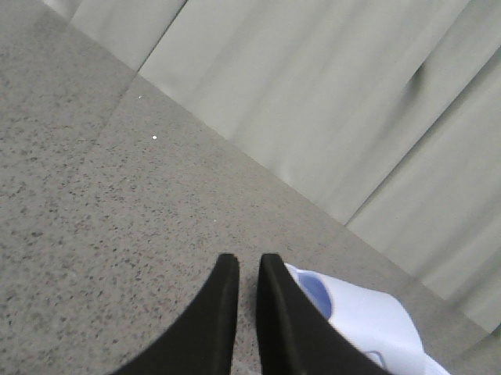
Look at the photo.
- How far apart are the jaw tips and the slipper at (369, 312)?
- 21.8 cm
